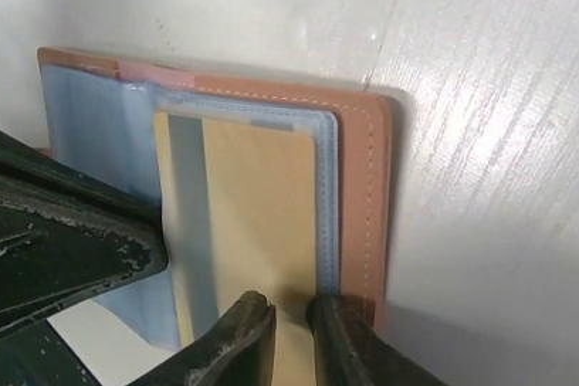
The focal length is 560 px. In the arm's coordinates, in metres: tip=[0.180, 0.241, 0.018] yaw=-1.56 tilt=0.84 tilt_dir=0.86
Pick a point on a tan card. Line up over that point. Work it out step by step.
Tan card: at (258, 210)
Going straight down, the gripper lands at: (302, 299)
Gap right in the picture ≈ -0.014 m
Gap up in the picture ≈ 0.023 m
Picture right, in the arm's axes = (cos(yaw), sin(yaw)) = (cos(-1.56), sin(-1.56)) = (0.011, -1.000)
Picture up, in the arm's axes = (-sin(yaw), cos(yaw)) = (1.000, 0.011)
Move = gap right · picture right + gap up · picture up = -0.014 · (0.011, -1.000) + 0.023 · (1.000, 0.011) = (0.023, 0.014) m
New position = tip + move = (0.180, 0.241) + (0.023, 0.014) = (0.203, 0.255) m
Distance to move = √(0.023² + 0.014²) = 0.027 m
Lined up before the move (within 0.02 m)? 0.027 ≥ 0.02, so no
